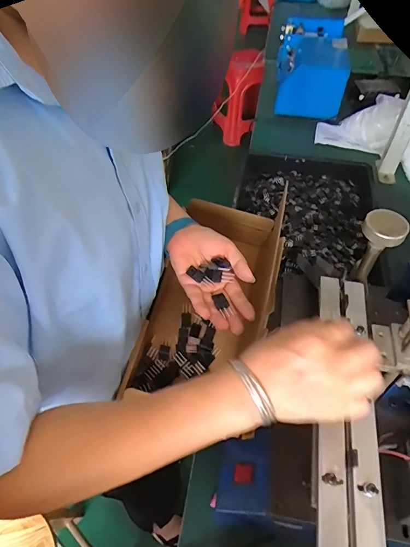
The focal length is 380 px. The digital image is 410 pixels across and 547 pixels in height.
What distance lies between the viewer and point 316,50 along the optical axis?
60.12 inches

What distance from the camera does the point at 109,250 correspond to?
0.376 metres

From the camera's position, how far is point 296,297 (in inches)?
26.27

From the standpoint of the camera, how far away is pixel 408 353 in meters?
0.392

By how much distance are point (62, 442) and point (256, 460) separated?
307mm

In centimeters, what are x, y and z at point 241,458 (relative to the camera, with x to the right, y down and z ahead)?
(4.9, 25.0, 51.4)

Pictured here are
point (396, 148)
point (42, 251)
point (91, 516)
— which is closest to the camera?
point (42, 251)

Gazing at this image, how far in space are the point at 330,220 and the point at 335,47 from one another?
912mm

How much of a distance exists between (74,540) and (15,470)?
1.067 meters

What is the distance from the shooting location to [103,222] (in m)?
0.368

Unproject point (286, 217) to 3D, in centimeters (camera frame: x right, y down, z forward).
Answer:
(22.3, -15.1, 103.4)

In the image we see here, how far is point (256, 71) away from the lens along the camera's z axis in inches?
98.11

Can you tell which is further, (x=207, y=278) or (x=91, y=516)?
(x=91, y=516)

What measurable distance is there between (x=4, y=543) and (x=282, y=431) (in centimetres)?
55.4

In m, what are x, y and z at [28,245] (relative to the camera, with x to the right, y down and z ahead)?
(-0.131, -0.021, 0.280)

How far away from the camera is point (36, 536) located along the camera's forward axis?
0.682 metres

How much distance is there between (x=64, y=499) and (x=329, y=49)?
1783 mm

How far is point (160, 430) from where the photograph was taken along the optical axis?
12.34 inches

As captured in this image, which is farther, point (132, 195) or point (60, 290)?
point (132, 195)

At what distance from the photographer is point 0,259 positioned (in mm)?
266

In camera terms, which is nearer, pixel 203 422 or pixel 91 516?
pixel 203 422

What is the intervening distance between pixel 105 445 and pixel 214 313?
0.202m

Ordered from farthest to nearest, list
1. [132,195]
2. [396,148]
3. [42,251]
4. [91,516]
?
[91,516]
[396,148]
[132,195]
[42,251]
